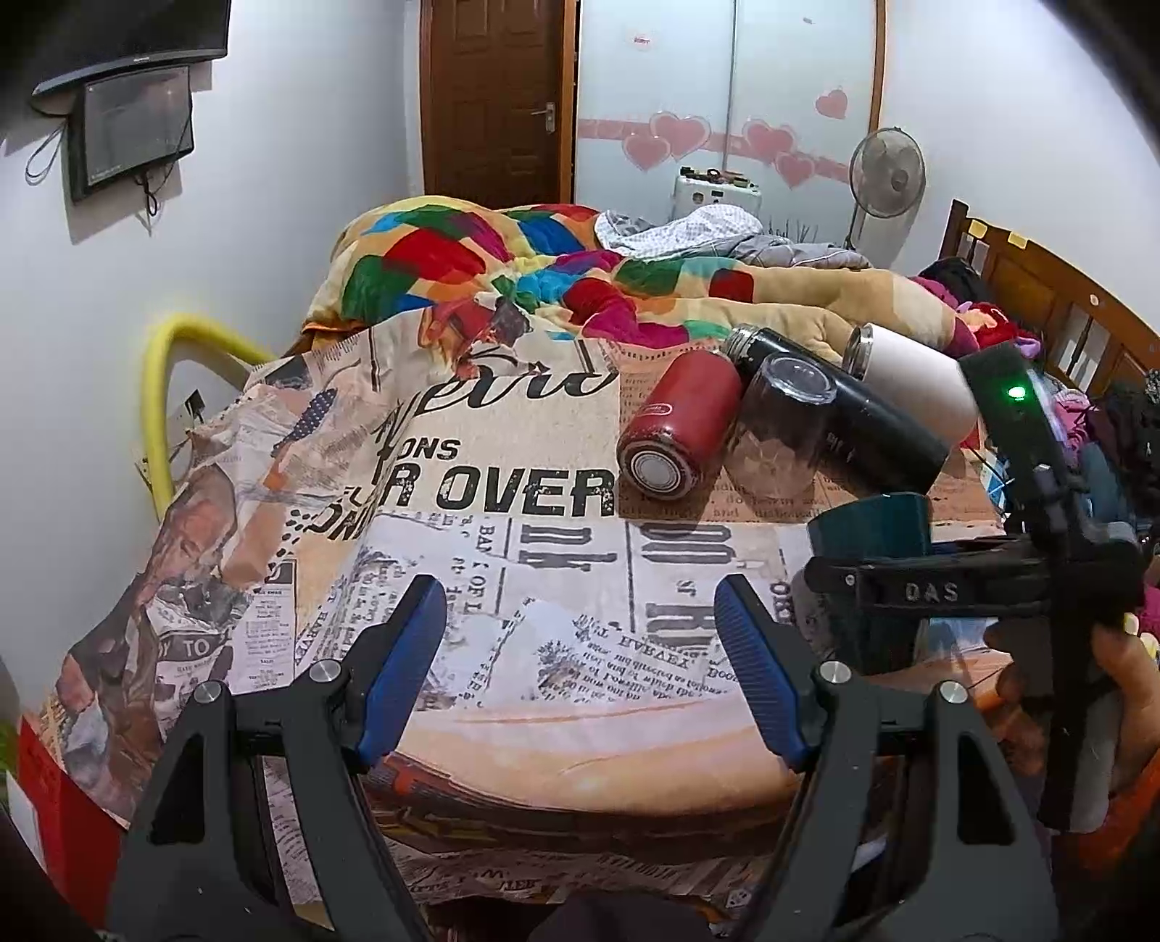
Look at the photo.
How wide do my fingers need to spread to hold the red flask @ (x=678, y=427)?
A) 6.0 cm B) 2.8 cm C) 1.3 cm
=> A
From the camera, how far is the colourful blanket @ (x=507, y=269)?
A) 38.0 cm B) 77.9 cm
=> B
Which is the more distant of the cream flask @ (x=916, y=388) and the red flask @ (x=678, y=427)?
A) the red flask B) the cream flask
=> B
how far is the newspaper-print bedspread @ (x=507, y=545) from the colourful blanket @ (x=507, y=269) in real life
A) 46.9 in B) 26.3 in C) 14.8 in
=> B
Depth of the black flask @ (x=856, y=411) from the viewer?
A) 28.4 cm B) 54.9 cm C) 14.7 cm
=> A
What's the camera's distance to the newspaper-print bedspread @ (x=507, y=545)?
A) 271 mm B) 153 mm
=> A
